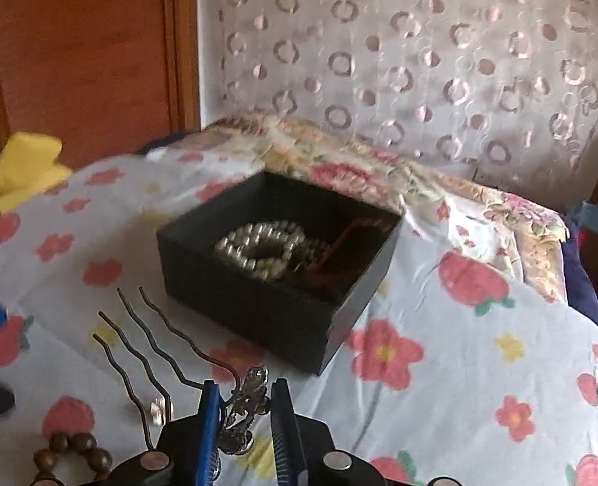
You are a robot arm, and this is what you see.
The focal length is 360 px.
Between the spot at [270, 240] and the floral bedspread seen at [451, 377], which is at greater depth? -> The spot at [270, 240]
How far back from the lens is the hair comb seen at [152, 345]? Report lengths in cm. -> About 20.9 cm
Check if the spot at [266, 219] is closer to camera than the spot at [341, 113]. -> Yep
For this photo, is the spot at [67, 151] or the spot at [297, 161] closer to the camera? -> The spot at [67, 151]
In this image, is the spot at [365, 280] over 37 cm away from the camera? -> Nope
